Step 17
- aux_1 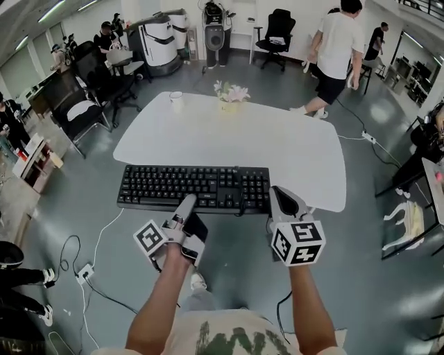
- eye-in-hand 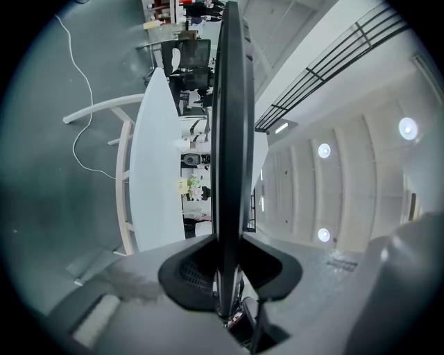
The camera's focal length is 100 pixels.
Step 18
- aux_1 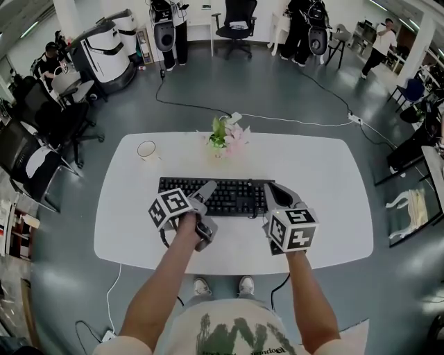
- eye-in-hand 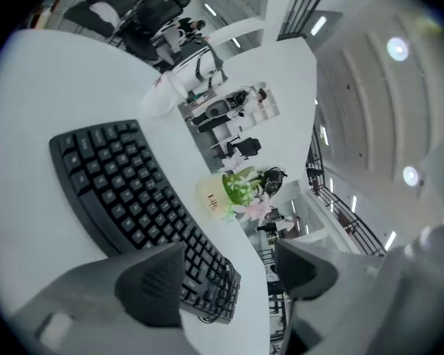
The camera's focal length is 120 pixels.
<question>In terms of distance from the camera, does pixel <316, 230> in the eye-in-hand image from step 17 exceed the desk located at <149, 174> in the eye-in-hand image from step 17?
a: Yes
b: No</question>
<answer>a</answer>
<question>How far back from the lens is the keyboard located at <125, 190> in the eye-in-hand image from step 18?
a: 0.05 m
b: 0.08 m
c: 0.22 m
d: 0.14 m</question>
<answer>d</answer>
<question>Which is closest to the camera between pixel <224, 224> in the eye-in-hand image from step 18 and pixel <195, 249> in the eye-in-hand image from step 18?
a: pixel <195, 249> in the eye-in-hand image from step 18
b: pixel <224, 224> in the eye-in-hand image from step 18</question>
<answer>a</answer>
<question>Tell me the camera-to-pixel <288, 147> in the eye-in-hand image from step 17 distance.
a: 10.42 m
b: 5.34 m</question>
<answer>b</answer>
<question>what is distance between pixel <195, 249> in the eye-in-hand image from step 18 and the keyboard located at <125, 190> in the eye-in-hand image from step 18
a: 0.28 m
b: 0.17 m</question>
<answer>b</answer>
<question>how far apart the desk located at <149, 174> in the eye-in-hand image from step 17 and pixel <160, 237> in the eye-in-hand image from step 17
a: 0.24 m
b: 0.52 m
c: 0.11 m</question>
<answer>a</answer>
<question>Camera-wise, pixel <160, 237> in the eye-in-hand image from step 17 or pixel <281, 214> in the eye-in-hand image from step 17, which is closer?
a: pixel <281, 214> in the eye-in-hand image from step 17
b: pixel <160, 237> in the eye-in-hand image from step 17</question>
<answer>b</answer>
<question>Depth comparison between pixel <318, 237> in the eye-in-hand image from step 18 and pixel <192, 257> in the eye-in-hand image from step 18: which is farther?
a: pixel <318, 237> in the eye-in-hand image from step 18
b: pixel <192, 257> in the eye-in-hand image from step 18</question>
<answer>a</answer>
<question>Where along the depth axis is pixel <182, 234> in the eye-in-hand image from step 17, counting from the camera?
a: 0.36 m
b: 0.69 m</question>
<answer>b</answer>
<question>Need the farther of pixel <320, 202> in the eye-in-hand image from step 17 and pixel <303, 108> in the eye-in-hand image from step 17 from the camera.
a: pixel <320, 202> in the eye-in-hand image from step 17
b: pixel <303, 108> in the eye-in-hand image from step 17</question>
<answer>a</answer>
